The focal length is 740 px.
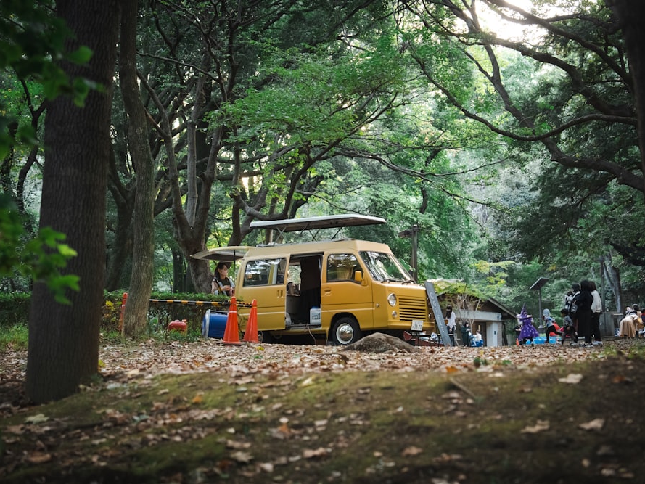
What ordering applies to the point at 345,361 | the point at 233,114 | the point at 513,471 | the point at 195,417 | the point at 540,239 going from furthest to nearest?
the point at 540,239
the point at 233,114
the point at 345,361
the point at 195,417
the point at 513,471

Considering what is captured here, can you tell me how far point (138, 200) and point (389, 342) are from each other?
5.80m

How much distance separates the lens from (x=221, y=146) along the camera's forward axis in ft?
79.8

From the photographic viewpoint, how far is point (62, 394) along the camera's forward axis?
754cm

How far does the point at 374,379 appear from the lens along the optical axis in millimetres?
6802

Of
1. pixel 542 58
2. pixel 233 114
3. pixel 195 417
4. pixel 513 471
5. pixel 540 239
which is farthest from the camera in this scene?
pixel 540 239

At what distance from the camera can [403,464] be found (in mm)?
5104

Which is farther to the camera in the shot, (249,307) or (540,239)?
(540,239)

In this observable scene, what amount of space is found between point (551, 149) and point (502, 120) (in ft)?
26.7

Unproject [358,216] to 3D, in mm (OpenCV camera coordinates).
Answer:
(882, -631, 18291)

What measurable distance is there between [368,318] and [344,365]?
26.6 feet

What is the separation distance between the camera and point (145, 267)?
47.3 feet

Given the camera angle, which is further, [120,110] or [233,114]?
[120,110]

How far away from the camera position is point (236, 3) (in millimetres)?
20398

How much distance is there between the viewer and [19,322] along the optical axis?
58.3 ft

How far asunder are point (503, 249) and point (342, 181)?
27.5ft

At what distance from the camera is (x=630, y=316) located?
26710mm

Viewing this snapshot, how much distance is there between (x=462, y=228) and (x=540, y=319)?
6.42m

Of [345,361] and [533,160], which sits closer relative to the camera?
[345,361]

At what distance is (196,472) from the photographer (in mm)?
5374

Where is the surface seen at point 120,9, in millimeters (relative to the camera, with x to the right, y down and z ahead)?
(-2323, -2673, 8430)

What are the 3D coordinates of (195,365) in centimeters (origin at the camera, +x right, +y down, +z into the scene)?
(-170, 165, 984)

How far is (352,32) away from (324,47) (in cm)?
208
